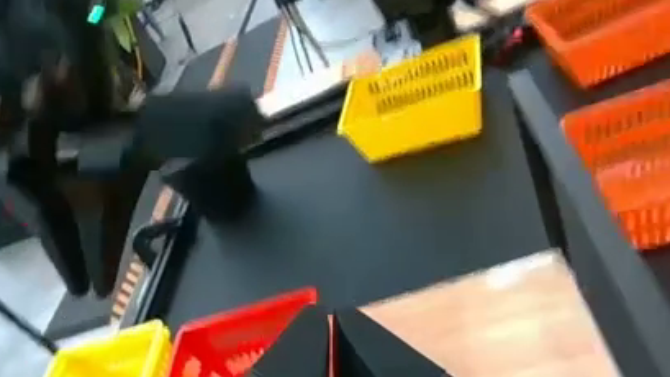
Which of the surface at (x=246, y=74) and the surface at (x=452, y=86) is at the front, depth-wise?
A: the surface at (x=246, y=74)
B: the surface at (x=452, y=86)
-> B
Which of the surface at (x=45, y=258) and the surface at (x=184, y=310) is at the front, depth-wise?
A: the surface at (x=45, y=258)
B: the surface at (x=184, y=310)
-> B
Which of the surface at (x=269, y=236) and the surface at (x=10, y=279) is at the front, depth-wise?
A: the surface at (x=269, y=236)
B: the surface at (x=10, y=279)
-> A
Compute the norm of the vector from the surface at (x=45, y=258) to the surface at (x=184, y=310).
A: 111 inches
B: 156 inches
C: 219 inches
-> A
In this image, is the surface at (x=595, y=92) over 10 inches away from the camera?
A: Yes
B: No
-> A
